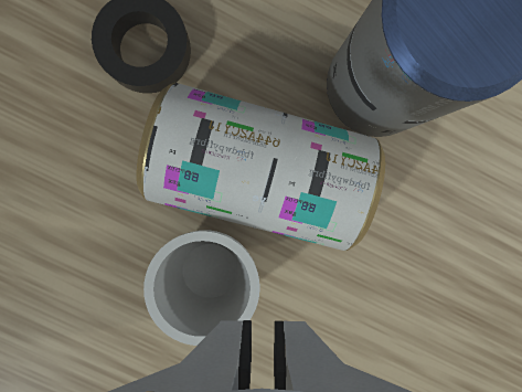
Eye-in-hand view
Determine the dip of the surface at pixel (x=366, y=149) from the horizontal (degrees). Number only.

43

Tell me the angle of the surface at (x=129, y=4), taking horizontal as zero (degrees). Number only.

0

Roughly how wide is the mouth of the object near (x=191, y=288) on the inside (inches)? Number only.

1.9

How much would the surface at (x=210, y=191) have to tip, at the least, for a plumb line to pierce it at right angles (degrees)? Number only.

36

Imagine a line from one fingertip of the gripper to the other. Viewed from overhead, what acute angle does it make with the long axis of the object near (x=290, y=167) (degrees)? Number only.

14

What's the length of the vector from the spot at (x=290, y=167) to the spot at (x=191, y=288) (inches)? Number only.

4.4

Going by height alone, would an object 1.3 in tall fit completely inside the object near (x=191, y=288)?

yes

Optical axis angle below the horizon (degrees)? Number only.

88

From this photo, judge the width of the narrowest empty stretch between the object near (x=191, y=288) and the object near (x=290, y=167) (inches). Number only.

0.3

